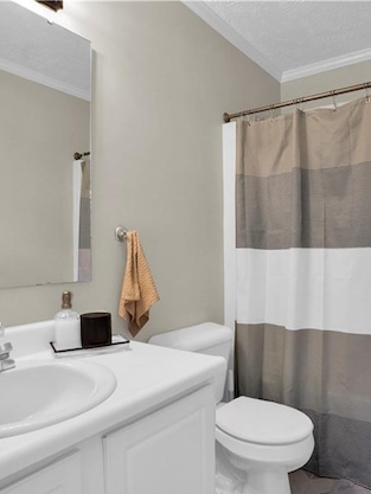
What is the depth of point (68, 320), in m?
1.28
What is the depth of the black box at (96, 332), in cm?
129.4
